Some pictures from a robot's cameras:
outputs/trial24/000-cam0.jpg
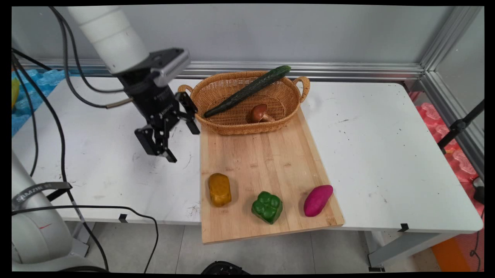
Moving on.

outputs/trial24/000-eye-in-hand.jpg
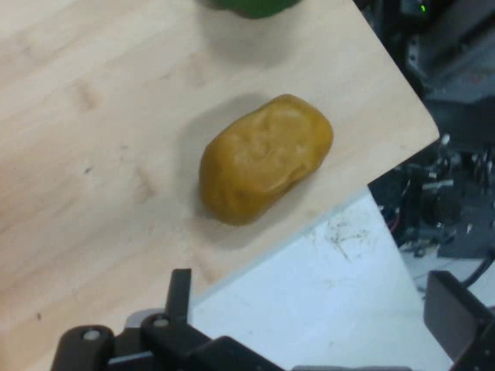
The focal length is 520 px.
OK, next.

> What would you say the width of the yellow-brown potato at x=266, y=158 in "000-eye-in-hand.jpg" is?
about 5.2cm
